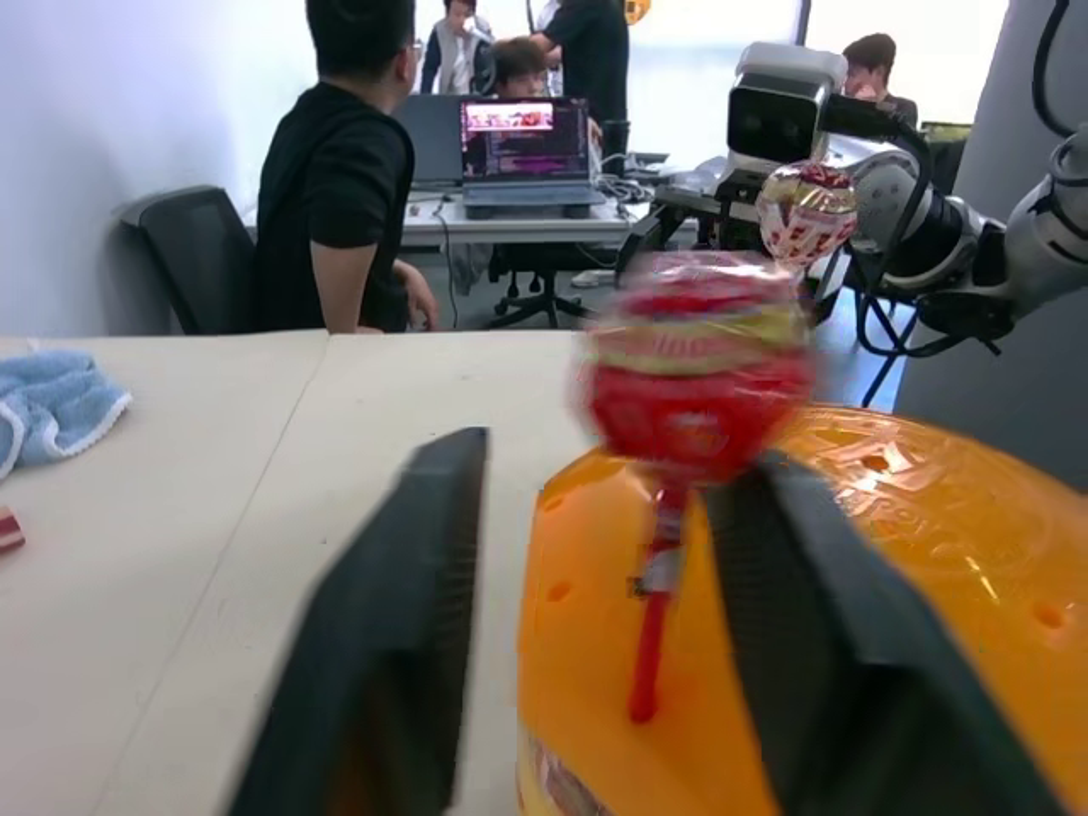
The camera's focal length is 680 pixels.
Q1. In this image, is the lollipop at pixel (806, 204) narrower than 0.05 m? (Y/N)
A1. Y

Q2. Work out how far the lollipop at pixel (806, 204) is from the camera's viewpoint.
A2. 18.3 cm

